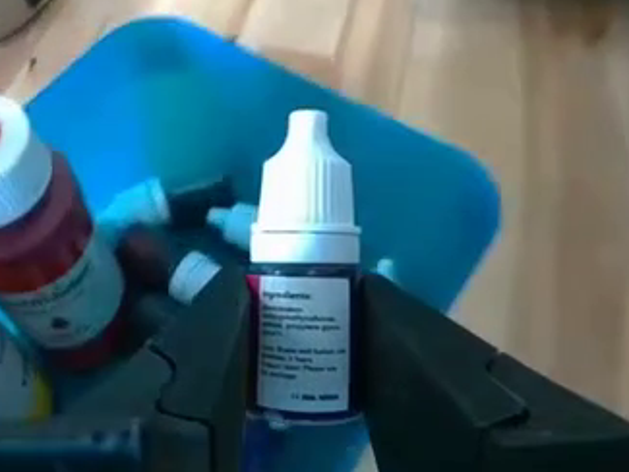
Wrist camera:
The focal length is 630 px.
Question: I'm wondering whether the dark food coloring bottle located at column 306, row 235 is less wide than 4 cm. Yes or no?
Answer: yes

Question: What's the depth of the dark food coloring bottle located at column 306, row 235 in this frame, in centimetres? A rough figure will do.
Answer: Relative to the camera, the dark food coloring bottle located at column 306, row 235 sits at a depth of 10 cm.

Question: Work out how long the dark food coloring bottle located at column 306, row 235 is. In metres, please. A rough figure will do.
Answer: Judging from the image, the dark food coloring bottle located at column 306, row 235 is about 0.05 m long.

